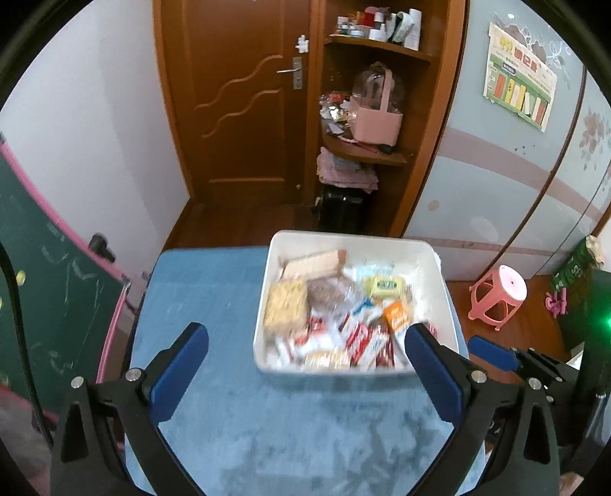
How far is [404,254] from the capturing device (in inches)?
17.76

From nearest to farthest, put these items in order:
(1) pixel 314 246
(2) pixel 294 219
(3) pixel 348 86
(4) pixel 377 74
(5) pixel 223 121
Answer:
(1) pixel 314 246 → (4) pixel 377 74 → (3) pixel 348 86 → (5) pixel 223 121 → (2) pixel 294 219

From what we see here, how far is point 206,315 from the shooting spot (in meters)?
0.413

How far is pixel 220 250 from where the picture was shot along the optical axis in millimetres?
510

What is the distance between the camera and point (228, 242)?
1.405m

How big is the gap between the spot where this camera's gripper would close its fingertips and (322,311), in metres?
0.276

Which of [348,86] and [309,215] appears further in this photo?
[309,215]

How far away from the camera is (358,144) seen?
2.654ft

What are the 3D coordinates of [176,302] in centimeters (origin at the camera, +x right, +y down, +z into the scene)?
(-25.9, 8.9, 42.5)

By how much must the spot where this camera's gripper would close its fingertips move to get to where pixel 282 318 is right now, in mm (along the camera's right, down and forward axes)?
(-32, 54, 213)

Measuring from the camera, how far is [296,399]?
32.9 centimetres

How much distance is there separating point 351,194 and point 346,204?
55 millimetres

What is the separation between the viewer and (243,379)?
34.5 centimetres

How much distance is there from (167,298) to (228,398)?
0.792ft

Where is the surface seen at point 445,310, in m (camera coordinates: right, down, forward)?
(0.244, 0.089, 0.348)

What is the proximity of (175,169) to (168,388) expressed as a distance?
1.608 meters

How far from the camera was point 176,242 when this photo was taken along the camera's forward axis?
1391 mm

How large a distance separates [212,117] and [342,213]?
0.950 metres

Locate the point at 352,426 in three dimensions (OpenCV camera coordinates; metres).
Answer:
(0.077, 0.267, 0.300)

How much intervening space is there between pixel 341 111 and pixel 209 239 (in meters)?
1.078

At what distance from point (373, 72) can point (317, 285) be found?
782mm

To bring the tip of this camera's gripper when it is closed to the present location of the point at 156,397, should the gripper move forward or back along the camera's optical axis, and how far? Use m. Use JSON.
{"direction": "back", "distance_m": 0.073}

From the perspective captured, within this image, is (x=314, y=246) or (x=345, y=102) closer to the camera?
(x=314, y=246)

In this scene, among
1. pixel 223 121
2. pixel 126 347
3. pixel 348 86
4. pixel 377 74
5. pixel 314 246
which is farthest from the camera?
pixel 223 121

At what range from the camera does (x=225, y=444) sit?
0.889 feet

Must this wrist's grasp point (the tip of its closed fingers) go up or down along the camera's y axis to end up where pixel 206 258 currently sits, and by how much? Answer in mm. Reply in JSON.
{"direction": "up", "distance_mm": 36}
